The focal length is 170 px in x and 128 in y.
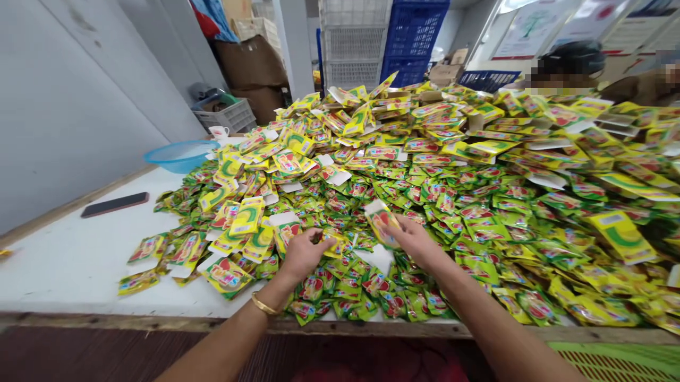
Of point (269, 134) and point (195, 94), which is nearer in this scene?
point (269, 134)

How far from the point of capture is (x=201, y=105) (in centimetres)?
149.1

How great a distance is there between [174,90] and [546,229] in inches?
89.17

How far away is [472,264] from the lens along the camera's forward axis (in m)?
0.310

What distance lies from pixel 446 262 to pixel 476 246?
16.1 centimetres

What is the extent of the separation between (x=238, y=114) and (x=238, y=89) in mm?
589

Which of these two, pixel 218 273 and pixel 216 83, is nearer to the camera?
pixel 218 273

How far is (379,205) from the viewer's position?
32.7 cm

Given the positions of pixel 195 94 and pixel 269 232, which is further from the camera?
pixel 195 94

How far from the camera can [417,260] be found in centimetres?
25.1

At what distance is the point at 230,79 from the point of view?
1903 millimetres

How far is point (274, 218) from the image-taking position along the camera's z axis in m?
0.348

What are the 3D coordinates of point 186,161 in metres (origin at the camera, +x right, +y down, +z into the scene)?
(-0.630, -0.174, 0.712)

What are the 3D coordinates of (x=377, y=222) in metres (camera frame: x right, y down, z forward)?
(0.085, 0.082, 0.331)

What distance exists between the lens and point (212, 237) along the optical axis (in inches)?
14.57

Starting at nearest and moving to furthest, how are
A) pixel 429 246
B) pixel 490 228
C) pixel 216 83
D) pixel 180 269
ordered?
pixel 429 246 < pixel 490 228 < pixel 180 269 < pixel 216 83

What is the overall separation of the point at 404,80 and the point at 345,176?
271.0 centimetres

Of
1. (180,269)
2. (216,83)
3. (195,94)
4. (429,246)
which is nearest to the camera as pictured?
(429,246)

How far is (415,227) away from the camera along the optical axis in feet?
0.930

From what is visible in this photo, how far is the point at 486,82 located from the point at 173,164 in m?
3.398

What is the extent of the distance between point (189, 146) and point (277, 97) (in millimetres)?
1687

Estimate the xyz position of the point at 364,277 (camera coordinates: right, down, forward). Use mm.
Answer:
(62, 234, 342)

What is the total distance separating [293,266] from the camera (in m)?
0.255
